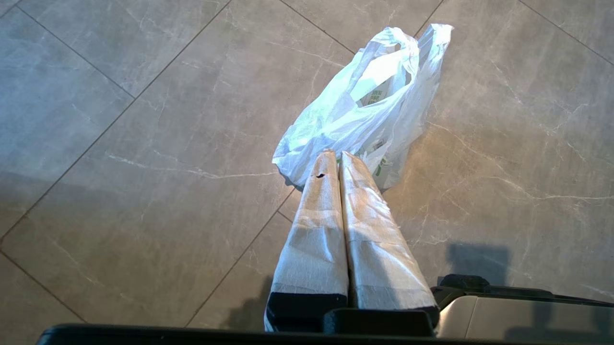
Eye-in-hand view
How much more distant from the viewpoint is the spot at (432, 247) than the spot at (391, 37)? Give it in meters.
approx. 0.301 m
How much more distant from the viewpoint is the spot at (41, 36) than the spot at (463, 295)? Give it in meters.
approx. 0.295 m
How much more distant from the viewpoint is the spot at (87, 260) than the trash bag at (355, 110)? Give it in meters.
approx. 0.193 m
